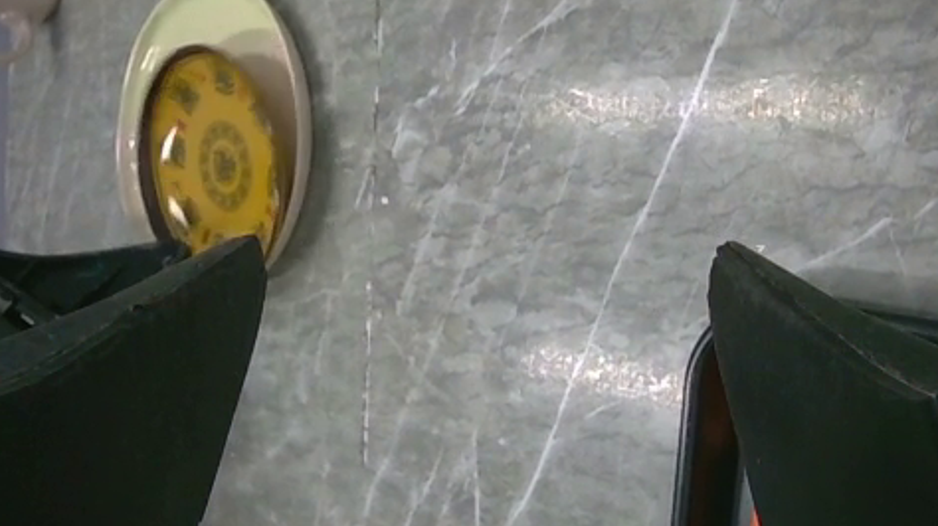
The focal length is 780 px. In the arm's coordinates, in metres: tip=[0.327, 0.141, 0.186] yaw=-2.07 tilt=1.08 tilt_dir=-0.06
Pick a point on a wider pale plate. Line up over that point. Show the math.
Wider pale plate: pixel (218, 12)
Where the gripper would land: (793, 230)
Gap right in the image ≈ -0.355 m
Gap up in the image ≈ 0.132 m
Image right, in the arm's axes = (cos(yaw), sin(yaw)) = (cos(-2.07), sin(-2.07)) = (-0.479, -0.878)
Image up, in the arm's axes = (-sin(yaw), cos(yaw)) = (0.878, -0.479)
Move = gap right * image right + gap up * image up = -0.355 * (-0.479, -0.878) + 0.132 * (0.878, -0.479) = (0.286, 0.248) m
New position = tip + move = (0.327, 0.141) + (0.286, 0.248) = (0.613, 0.389) m
Length of the move = sqrt(0.286^2 + 0.248^2) = 0.379 m
Lined up before the move (within 0.02 m)? 0.379 >= 0.02, so no
